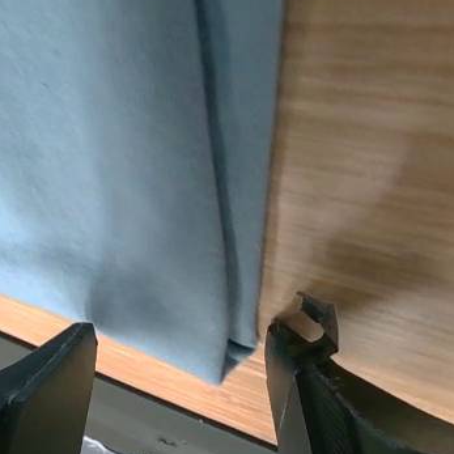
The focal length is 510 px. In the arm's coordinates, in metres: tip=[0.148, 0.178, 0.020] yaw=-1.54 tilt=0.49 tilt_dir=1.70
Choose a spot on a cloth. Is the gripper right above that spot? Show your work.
Cloth: at (37, 128)
Where the gripper would land: (179, 333)
Gap right in the picture ~ -0.031 m
Gap up in the picture ~ 0.064 m
Picture right, in the arm's axes = (cos(yaw), sin(yaw)) = (cos(-1.54), sin(-1.54)) = (0.031, -1.000)
Picture up, in the arm's axes = (-sin(yaw), cos(yaw)) = (1.000, 0.031)
Move = gap right * picture right + gap up * picture up = -0.031 * (0.031, -1.000) + 0.064 * (1.000, 0.031) = (0.063, 0.033) m
Target = tip + move = (0.148, 0.178) + (0.063, 0.033) = (0.211, 0.211) m
Length of the move = sqrt(0.063**2 + 0.033**2) = 0.071 m
Lined up (within 0.02 m)? 0.071 >= 0.02, so no
